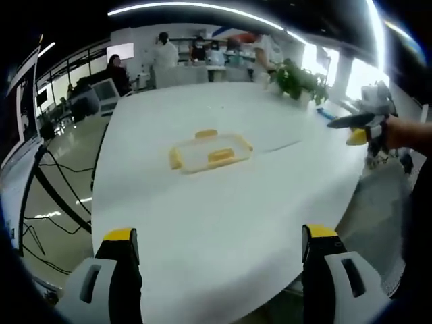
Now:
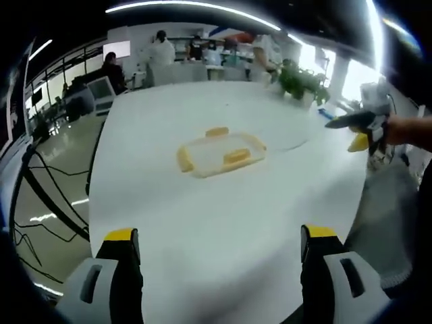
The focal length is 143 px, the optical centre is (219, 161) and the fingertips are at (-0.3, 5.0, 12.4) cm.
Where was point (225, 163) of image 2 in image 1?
[210, 161]
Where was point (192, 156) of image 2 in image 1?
[182, 156]
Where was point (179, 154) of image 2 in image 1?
[171, 154]
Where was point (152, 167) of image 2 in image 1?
[147, 165]
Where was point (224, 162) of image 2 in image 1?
[208, 160]
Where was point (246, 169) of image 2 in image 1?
[231, 168]
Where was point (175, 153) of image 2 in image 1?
[168, 153]
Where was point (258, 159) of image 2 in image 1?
[242, 159]
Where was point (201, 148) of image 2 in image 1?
[191, 148]
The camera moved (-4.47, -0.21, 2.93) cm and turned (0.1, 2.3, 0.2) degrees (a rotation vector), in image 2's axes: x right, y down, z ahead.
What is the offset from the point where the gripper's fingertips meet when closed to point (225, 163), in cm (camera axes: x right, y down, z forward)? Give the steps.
Match in image 1: (210, 161)
Lens distortion: small
Corrected for the turn = (210, 161) rotated by (-0.1, -2.3, -0.2) degrees = (204, 161)
Disparity in x = 204 - 225 = -21 px
Pixels from centre = 204 - 219 = -15 px
Depth = (focal length × move right - pixels from centre × move ahead) / disparity = (143 × (-4.47) - (-15) × 2.93) / (-21) = (-639.21 - (-43.95)) / (-21) = -595.26 / (-21) = 28.3 cm
Right of the camera = (x - centre x) × depth / focal length = (225 - 219) × 28.3 / 143 = 1.2 cm
Down from the camera = (y - centre y) × depth / focal length = (163 - 161) × 28.3 / 143 = 0.4 cm
Offset = (right, down, depth) - fingertips = (1.2, 0.4, 28.3) - (-0.3, 5.0, 12.4) = (1.5, -4.6, 15.9) cm
Between the fingers? no
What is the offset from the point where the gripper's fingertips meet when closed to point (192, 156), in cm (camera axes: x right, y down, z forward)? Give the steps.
Match in image 1: (182, 156)
Lens distortion: too large to triangulate
Depth ≈ 31.0 cm
Right of the camera = (x - centre x) × depth / focal length = (192 - 219) × 31.0 / 143 = -5.9 cm
Down from the camera = (y - centre y) × depth / focal length = (156 - 161) × 31.0 / 143 = -1.1 cm
Offset = (right, down, depth) - fingertips = (-5.9, -1.1, 31.0) - (-0.3, 5.0, 12.4) = (-5.6, -6.1, 18.6) cm
Between the fingers? no
